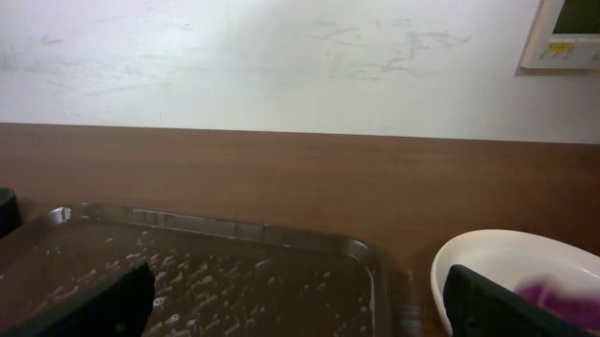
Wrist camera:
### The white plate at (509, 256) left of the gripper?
no

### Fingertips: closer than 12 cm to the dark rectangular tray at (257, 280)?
no

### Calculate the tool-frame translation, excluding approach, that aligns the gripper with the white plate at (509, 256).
23 cm right; 15 cm down

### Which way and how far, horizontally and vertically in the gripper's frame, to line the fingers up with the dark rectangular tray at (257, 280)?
4 cm left; 15 cm down

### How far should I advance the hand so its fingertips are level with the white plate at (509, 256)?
about 18 cm

